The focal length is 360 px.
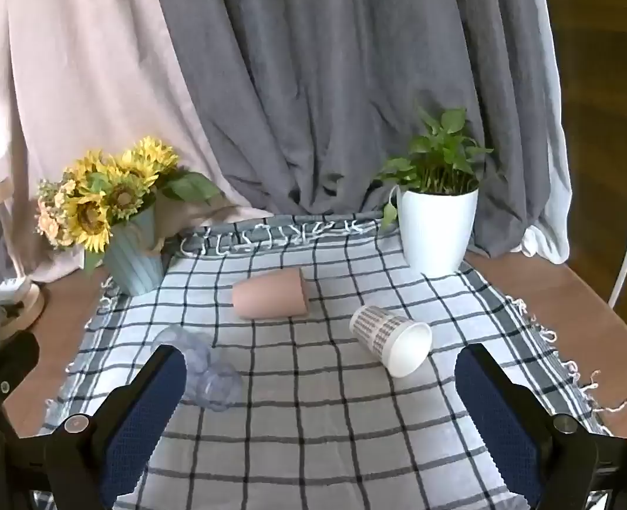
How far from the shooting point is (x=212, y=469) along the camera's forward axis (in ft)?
1.089

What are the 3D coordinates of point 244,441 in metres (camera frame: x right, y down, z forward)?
(-0.079, 0.211, 0.366)

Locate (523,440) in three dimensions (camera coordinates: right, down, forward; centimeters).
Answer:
(4.7, 4.2, 6.4)

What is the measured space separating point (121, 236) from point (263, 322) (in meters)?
0.288

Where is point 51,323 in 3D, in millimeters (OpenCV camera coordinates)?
(-526, 139, 577)

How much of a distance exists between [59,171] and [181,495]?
64.7cm

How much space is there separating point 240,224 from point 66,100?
46.3 centimetres

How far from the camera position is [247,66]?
0.589m

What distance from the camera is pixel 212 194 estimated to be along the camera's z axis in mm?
655

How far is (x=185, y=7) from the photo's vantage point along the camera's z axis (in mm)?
515

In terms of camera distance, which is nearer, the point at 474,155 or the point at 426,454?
the point at 426,454

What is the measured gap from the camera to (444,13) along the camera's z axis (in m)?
0.480

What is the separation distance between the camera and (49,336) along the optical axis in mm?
542

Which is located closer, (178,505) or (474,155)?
(178,505)

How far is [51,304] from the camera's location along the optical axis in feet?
2.092

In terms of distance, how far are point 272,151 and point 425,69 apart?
0.323m

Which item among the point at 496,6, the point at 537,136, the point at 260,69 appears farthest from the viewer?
the point at 260,69

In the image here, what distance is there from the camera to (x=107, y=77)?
1.841 feet

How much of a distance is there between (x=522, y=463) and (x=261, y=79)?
656 mm

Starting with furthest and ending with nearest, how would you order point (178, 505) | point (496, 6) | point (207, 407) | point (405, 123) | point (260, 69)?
1. point (405, 123)
2. point (260, 69)
3. point (496, 6)
4. point (207, 407)
5. point (178, 505)

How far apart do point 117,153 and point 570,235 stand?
0.921 m

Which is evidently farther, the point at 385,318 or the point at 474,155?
the point at 474,155

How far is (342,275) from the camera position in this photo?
0.639 m
